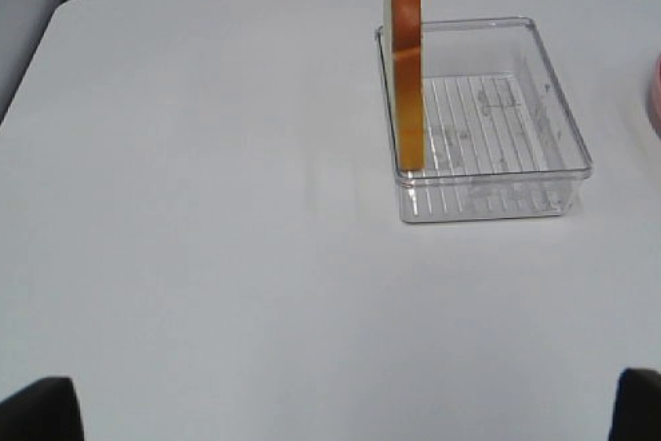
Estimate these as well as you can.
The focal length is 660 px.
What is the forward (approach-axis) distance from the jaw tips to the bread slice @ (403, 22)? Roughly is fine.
Looks like 36 cm.
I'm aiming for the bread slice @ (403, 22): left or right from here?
For the bread slice @ (403, 22), it's right.
